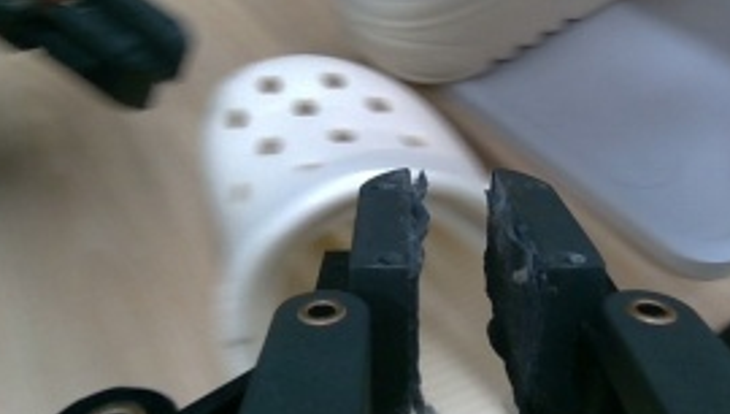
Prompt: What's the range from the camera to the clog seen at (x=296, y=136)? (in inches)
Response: approximately 8.0 inches

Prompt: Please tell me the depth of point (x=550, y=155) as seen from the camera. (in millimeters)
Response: approximately 248 millimeters

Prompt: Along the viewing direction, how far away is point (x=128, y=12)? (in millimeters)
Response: approximately 211 millimeters

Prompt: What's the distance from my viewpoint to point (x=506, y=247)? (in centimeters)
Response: approximately 9.3 centimeters

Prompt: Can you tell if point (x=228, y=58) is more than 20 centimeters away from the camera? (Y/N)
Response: Y

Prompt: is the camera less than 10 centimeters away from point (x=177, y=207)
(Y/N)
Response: N

